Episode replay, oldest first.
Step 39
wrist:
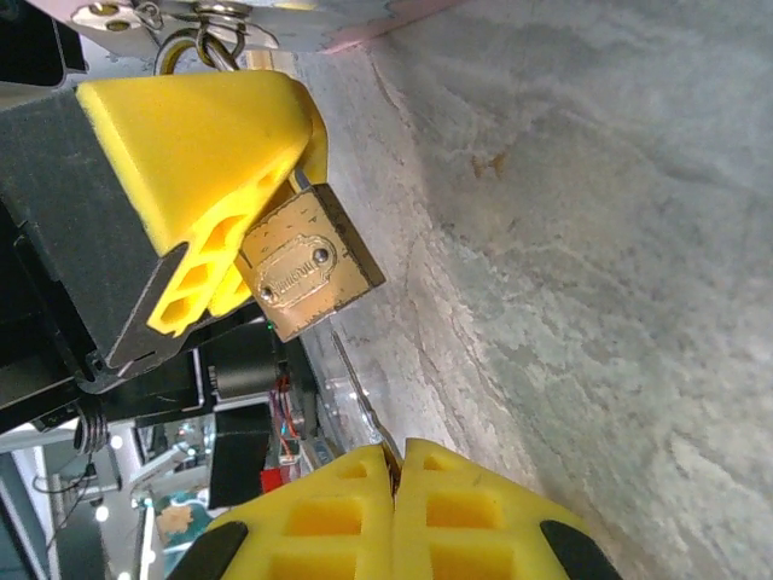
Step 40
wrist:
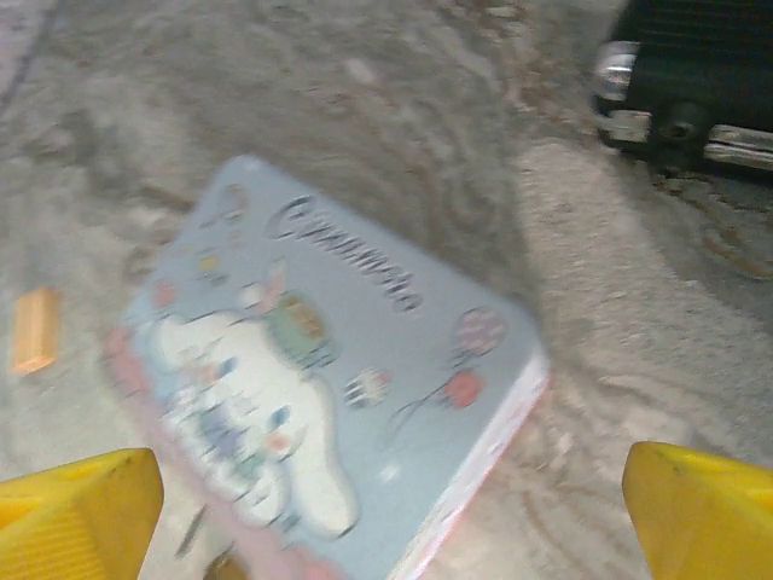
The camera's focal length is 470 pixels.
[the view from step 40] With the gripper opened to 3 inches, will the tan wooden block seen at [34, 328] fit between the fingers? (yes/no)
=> Yes.
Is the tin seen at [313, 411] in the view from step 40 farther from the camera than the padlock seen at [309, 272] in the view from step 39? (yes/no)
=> Yes.
